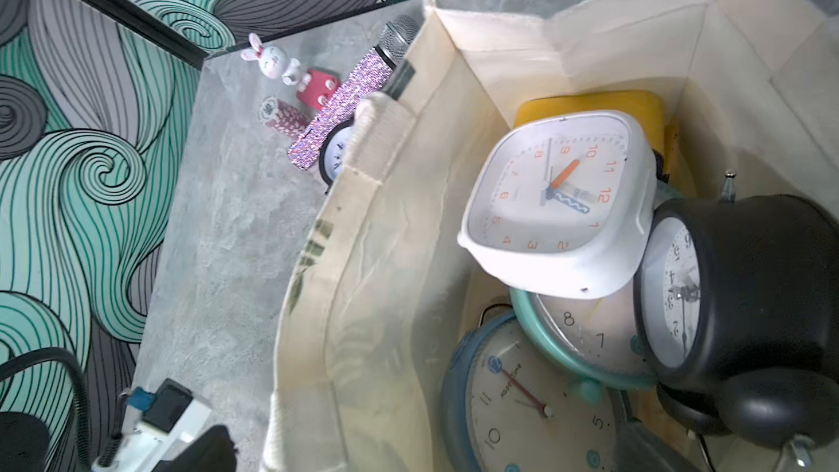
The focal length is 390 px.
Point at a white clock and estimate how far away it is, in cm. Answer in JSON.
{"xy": [558, 212], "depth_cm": 20.4}
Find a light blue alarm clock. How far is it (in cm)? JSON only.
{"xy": [528, 437], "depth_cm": 23.6}
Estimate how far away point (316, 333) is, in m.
0.213
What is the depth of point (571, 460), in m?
0.238
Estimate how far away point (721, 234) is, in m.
0.155
